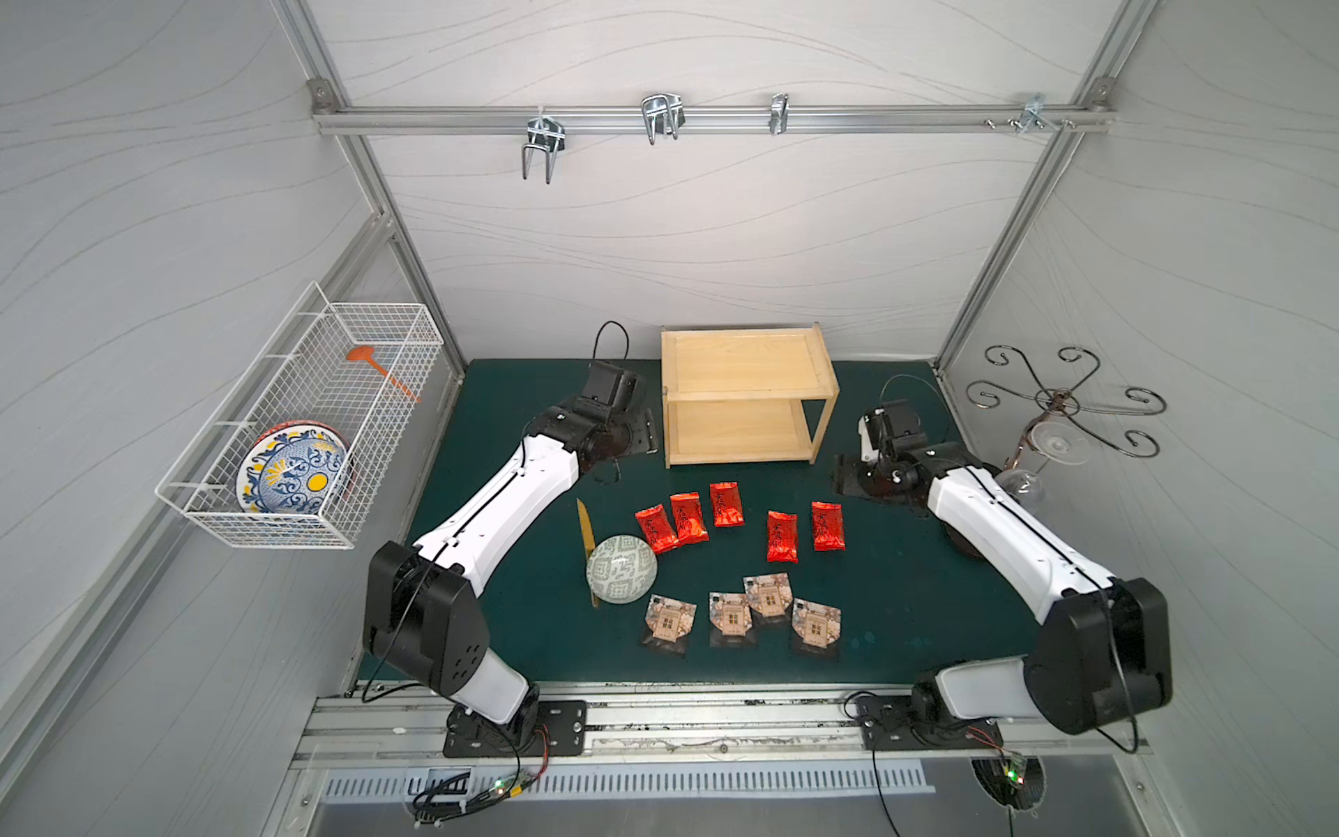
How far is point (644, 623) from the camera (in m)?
0.850
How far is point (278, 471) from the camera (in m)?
0.624
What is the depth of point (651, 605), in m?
0.868
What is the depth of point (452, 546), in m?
0.456
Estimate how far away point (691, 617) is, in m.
0.853
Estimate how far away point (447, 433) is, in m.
1.104
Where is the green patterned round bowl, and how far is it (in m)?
(622, 568), 0.902 m
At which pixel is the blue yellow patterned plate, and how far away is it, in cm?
(296, 466), 63.2 cm
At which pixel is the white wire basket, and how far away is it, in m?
(300, 455), 0.636 m
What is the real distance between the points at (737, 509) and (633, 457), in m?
0.291
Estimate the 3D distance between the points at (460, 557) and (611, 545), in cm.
45.8
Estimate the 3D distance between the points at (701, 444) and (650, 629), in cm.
37.8
